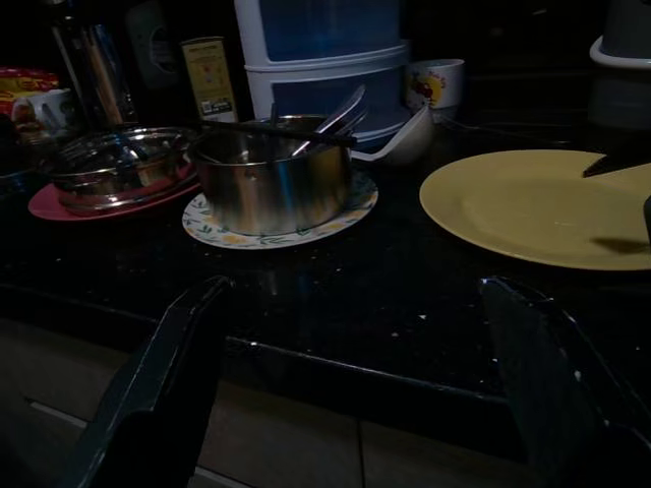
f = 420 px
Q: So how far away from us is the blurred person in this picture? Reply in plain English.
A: I'd need a view that shows the blurred person, and this one doesn't.
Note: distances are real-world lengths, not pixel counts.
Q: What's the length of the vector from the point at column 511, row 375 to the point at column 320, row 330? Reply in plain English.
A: The segment joining the point at column 511, row 375 and the point at column 320, row 330 has a length of 17 centimetres.
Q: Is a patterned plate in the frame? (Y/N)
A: Y.
